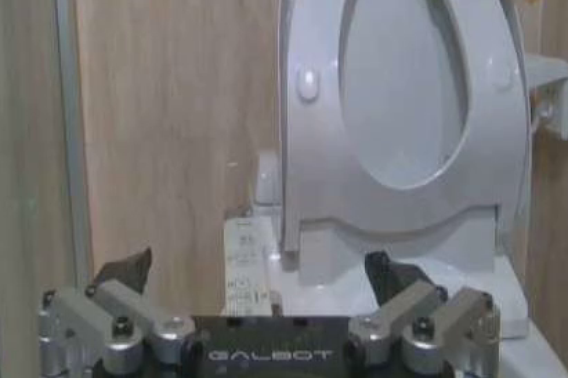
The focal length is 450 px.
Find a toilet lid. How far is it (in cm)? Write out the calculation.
Pixel: (405, 112)
Opposite edges: (280, 55), (522, 48)
Span in the image = sqrt((522 - 280)^2 + (55 - 48)^2) = 242 px
True span: about 36.0 cm
Depth = focal length * true span / span in the image = 450 * 36.0 / 242 = 66.9 cm
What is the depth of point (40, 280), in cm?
87.5
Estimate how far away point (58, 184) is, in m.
0.93
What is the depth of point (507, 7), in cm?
66.8
